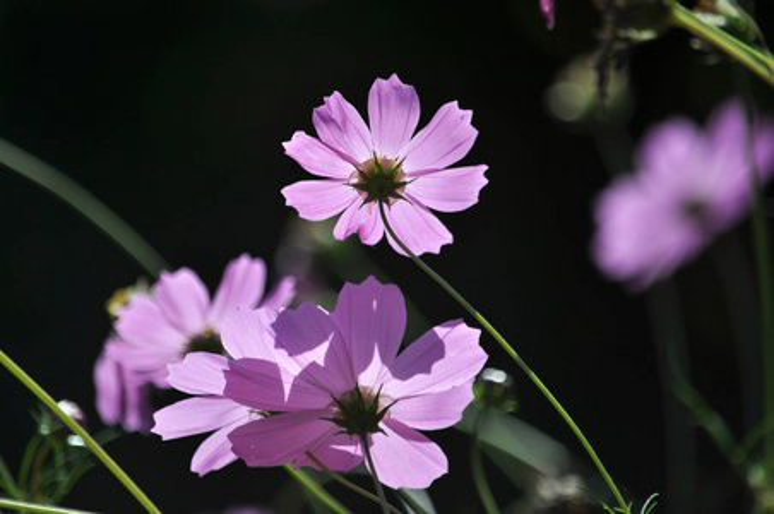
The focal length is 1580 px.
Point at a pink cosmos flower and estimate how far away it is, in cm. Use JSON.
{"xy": [350, 388], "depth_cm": 48.4}
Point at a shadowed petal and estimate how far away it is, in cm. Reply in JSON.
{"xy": [392, 115], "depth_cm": 49.8}
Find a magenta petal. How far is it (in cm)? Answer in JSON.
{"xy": [281, 437], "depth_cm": 46.1}
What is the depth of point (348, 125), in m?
0.498
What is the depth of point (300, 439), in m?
0.467
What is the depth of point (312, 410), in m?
0.476
